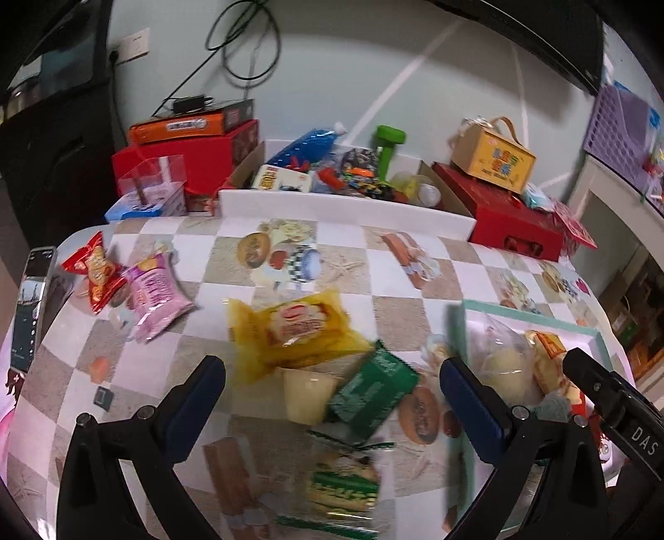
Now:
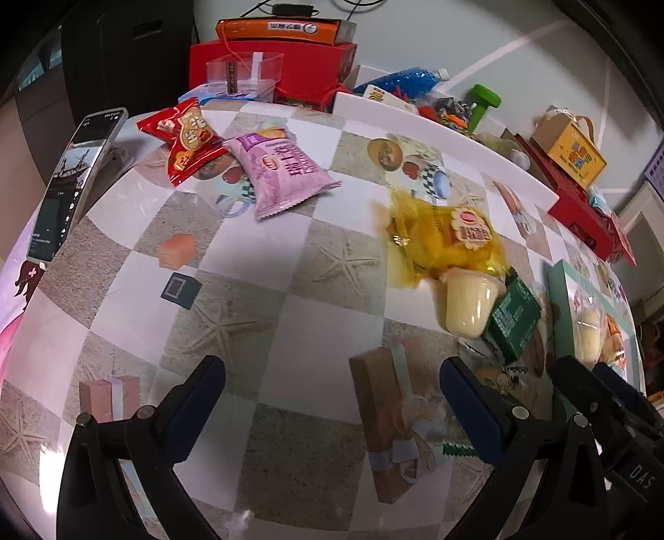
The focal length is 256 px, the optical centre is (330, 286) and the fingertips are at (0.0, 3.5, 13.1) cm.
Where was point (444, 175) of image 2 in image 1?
[315, 253]
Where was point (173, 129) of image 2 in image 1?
[85, 269]
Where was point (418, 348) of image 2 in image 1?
[261, 437]
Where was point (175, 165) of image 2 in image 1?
[94, 297]
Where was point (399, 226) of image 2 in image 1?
[234, 334]
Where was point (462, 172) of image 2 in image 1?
[339, 240]
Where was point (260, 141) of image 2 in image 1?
[138, 275]
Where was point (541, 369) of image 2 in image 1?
[433, 433]
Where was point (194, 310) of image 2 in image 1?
[110, 412]
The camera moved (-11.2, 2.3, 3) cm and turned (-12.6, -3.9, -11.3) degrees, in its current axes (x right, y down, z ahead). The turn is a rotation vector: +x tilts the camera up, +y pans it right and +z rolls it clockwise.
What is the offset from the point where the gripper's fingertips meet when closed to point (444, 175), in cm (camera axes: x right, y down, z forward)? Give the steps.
Match in image 1: (315, 253)
Lens distortion: too large to triangulate
Depth ≈ 24.7 cm
Right of the camera ≈ 12.7 cm
Down from the camera ≈ -12.4 cm
Offset = (right, down, depth) - fingertips = (12.7, -12.4, 24.7) - (0.0, 3.5, 13.1) = (12.7, -15.9, 11.6) cm
Between the fingers? no
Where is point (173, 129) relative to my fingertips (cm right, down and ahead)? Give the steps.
Match in image 1: (85, 269)
Lens distortion: too large to triangulate
Depth ≈ 15.3 cm
Right of the camera ≈ -13.1 cm
Down from the camera ≈ -13.0 cm
Offset = (right, down, depth) - fingertips = (-13.1, -13.0, 15.3) - (0.0, 3.5, 13.1) = (-13.1, -16.5, 2.2) cm
Between the fingers? no
